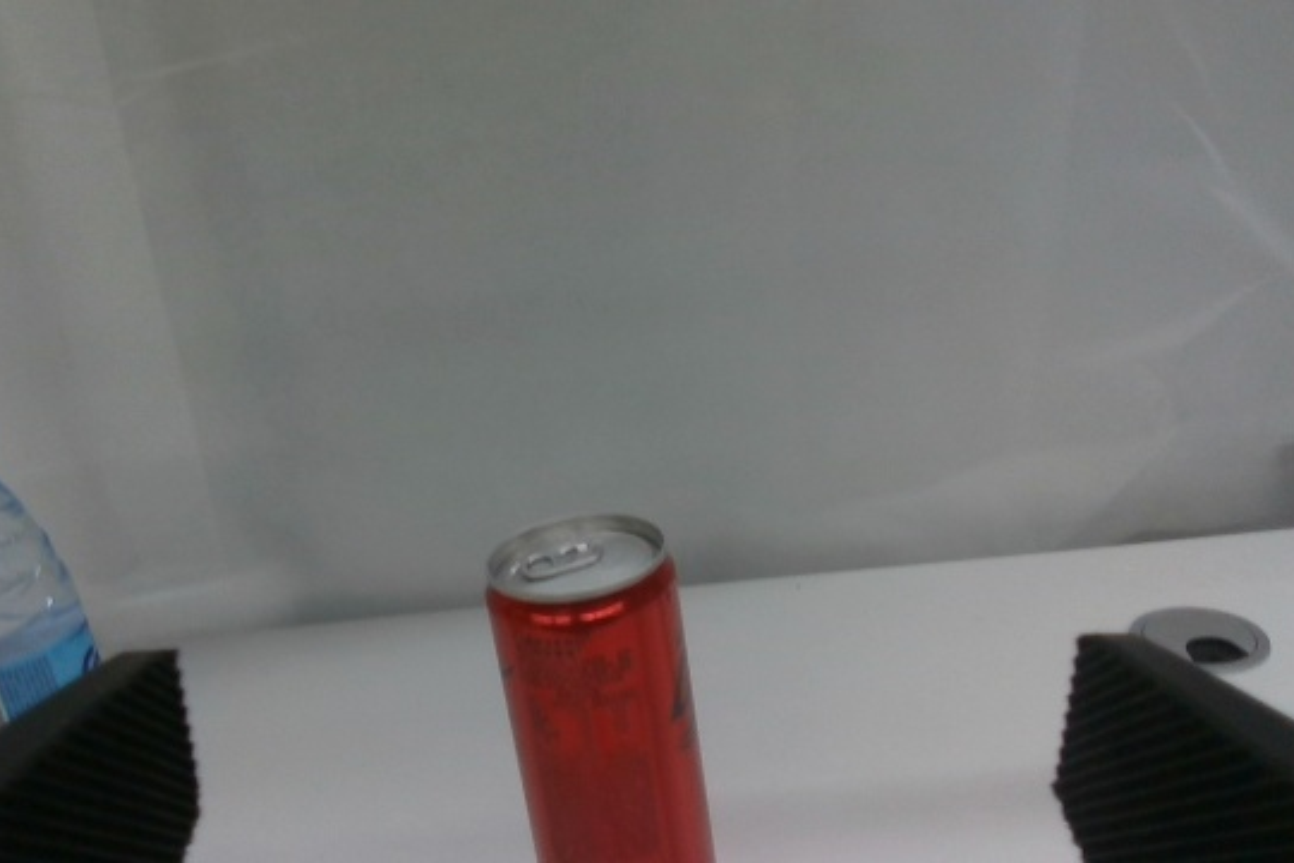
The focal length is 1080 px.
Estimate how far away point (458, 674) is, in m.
0.558
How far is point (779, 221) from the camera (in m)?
0.551
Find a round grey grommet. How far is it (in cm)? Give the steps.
Pixel: (1196, 634)
Edge pixels: (1159, 612), (1260, 661)
Span in the image = √((1260 - 1159)² + (661 - 612)²) = 112 px
Physical span ≈ 4.7 cm
Depth = focal length · physical span / span in the image = 1080 · 4.7 / 112 = 45.3 cm
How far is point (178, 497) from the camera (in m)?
0.620
